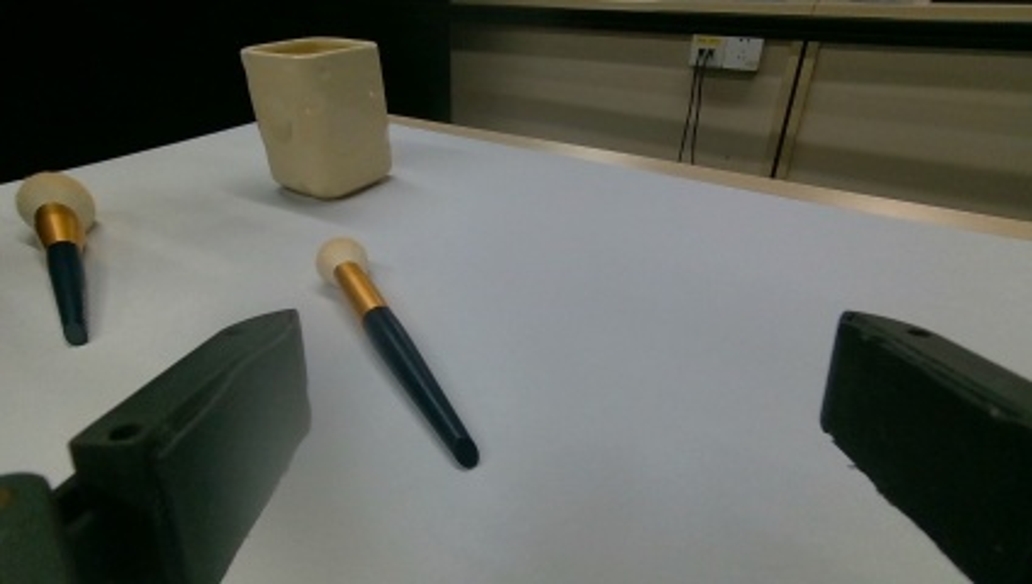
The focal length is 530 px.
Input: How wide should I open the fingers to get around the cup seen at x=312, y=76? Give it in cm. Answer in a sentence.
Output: The real width of the cup seen at x=312, y=76 is roughly 9.6 cm.
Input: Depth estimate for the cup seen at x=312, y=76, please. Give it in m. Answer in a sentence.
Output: The distance between the lens and the cup seen at x=312, y=76 is 0.368 m.
